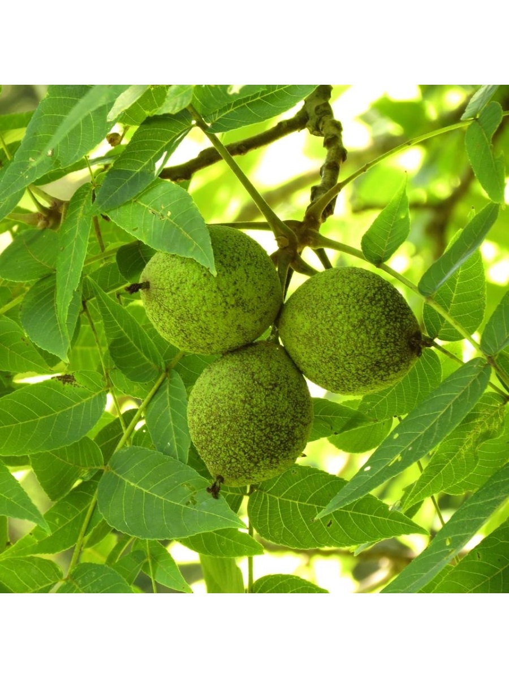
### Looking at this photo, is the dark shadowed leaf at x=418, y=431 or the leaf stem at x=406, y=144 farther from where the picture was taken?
the leaf stem

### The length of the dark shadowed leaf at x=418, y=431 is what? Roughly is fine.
about 7 centimeters

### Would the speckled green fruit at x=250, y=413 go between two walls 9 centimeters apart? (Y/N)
Y

